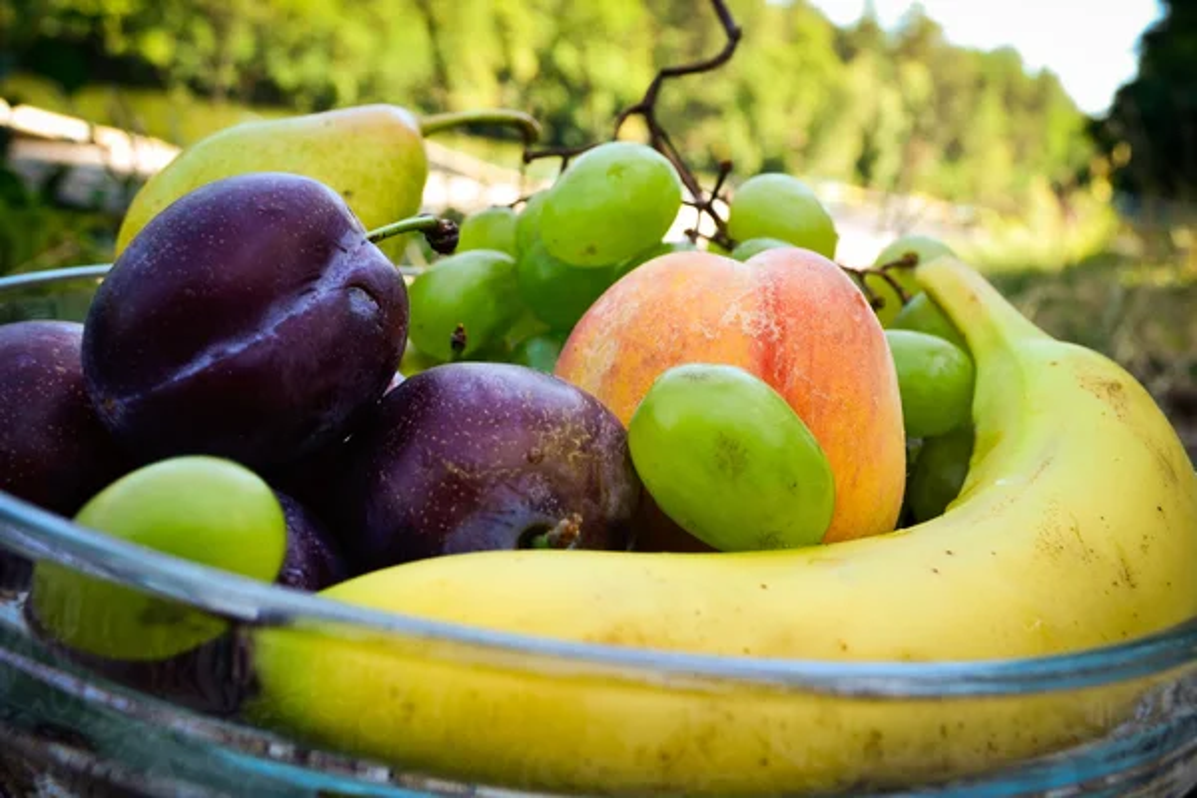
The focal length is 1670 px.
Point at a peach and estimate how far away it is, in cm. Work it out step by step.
Location: (769, 344)
Edge pixels: (613, 288), (900, 427)
Apparent size = sqrt((900 - 613)^2 + (427 - 288)^2) = 319 px
True size: about 5.3 cm
Depth = focal length * true size / apparent size = 1670 * 5.3 / 319 = 27.7 cm
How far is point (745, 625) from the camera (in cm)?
22.5
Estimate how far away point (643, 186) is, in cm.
30.9
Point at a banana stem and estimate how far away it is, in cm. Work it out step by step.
Location: (974, 306)
Edge pixels: (922, 264), (1048, 338)
Apparent size = sqrt((1048 - 922)^2 + (338 - 264)^2) = 146 px
True size: about 3.0 cm
Depth = focal length * true size / apparent size = 1670 * 3.0 / 146 = 34.3 cm
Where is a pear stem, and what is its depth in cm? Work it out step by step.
Location: (483, 118)
Edge pixels: (419, 120), (539, 124)
Apparent size = sqrt((539 - 419)^2 + (124 - 120)^2) = 120 px
True size: about 2.8 cm
Depth = focal length * true size / apparent size = 1670 * 2.8 / 120 = 39.0 cm
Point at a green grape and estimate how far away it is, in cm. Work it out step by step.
Location: (170, 527)
Edge pixels: (52, 637), (264, 481)
Apparent size = sqrt((264 - 52)^2 + (637 - 481)^2) = 263 px
True size: about 3.3 cm
Depth = focal length * true size / apparent size = 1670 * 3.3 / 263 = 21.0 cm
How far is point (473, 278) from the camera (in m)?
0.319
